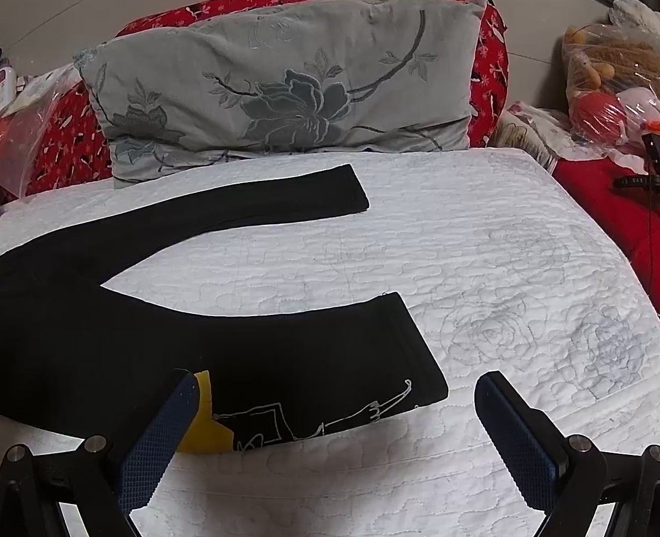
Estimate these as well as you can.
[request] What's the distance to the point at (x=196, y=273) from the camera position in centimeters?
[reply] 29.4 centimetres.
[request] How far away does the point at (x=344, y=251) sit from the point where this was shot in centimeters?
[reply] 31.2 centimetres.
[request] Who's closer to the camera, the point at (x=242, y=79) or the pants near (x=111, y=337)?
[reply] The pants near (x=111, y=337).
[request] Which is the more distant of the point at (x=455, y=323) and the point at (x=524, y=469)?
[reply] The point at (x=455, y=323).
